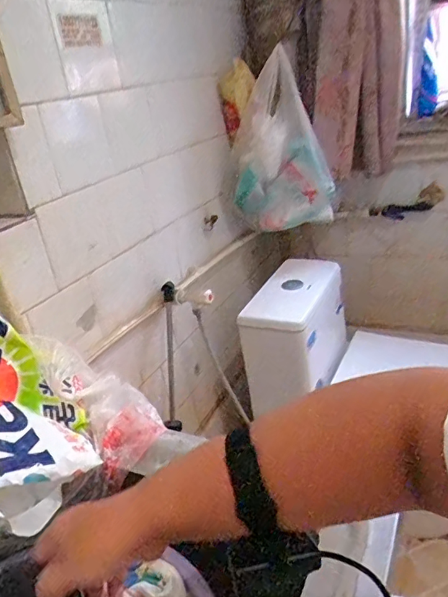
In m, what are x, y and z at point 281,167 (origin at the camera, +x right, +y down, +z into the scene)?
(0.127, -0.288, 1.048)

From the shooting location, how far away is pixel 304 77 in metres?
1.073

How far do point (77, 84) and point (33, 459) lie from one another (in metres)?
0.586

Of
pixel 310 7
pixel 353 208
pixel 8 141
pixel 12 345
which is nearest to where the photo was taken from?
pixel 12 345

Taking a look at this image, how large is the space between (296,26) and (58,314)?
0.781 metres

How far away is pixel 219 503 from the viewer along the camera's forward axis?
35.1 centimetres

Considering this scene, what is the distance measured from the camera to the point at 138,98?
0.887 meters

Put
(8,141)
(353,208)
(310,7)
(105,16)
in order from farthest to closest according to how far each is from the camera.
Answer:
(353,208), (310,7), (105,16), (8,141)

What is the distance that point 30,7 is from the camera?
0.673 metres

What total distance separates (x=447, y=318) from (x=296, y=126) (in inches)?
35.49

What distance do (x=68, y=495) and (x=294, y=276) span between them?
28.18 inches

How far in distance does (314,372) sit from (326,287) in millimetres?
203

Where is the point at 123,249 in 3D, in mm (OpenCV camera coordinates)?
(-200, -98, 947)

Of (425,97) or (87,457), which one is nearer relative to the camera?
(87,457)

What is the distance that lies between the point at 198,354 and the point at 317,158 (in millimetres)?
535

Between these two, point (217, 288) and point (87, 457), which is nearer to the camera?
point (87, 457)

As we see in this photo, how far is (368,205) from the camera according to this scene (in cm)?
124.8

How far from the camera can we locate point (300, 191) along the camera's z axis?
1.076 m

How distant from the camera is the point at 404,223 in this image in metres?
1.290

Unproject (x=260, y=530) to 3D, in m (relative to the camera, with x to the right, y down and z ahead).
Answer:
(0.028, 0.174, 0.356)

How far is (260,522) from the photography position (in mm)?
356

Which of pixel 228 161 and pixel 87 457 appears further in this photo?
pixel 228 161

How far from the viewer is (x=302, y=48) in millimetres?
1040
